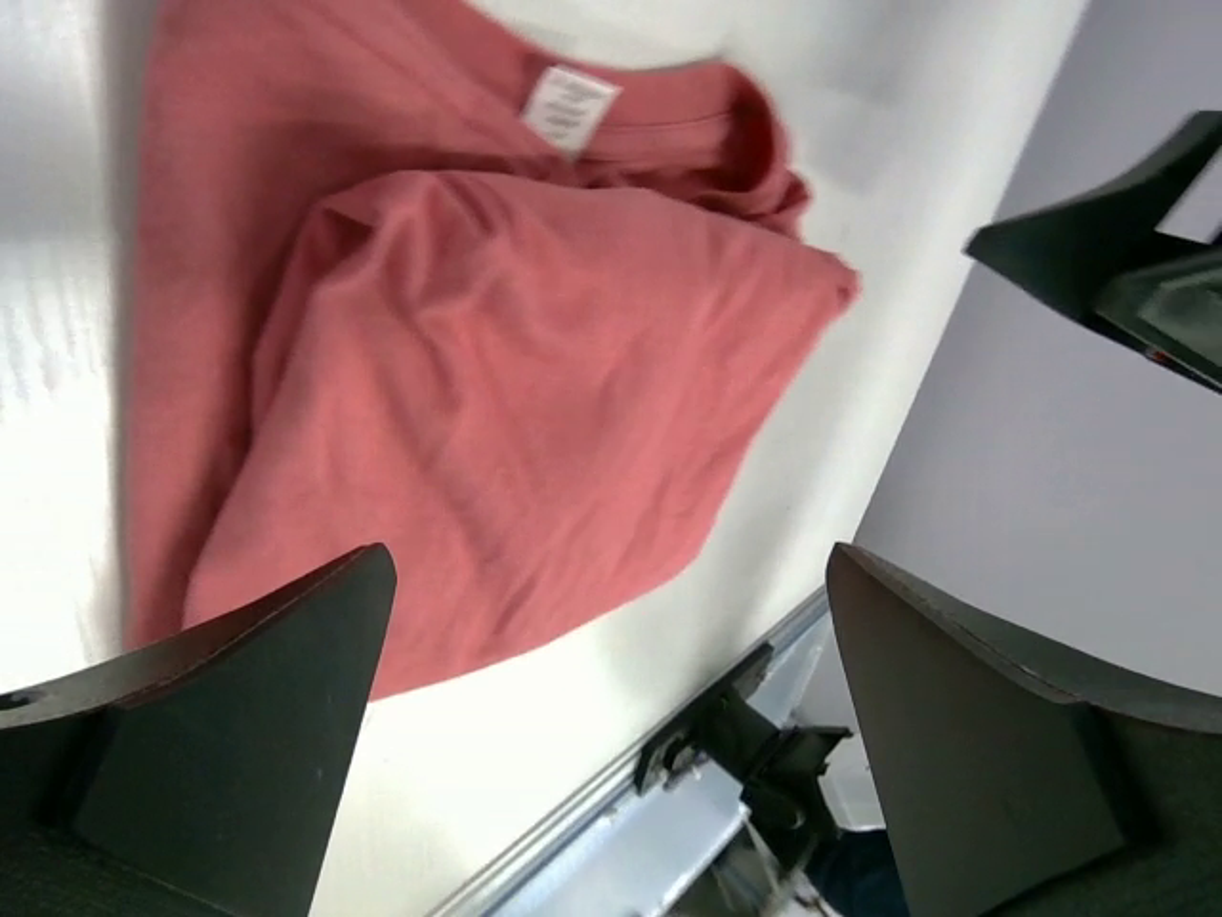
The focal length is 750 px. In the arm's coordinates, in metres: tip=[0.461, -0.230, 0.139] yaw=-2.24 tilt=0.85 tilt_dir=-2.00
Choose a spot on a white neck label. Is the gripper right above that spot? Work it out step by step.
White neck label: at (569, 100)
Where the gripper would land: (356, 404)
Offset right in the image ~ 0.096 m
Offset up in the image ~ 0.052 m
Image right, in the arm's axes = (cos(yaw), sin(yaw)) = (cos(-2.24), sin(-2.24)) = (-0.620, -0.784)
Image up, in the arm's axes = (-sin(yaw), cos(yaw)) = (0.784, -0.620)
Move = offset right * image right + offset up * image up = 0.096 * (-0.620, -0.784) + 0.052 * (0.784, -0.620) = (-0.019, -0.108) m
New position = tip + move = (0.461, -0.230) + (-0.019, -0.108) = (0.442, -0.338) m
Length of the move = sqrt((-0.019)**2 + (-0.108)**2) = 0.110 m
Lined up (within 0.02 m)? 0.110 >= 0.02, so no
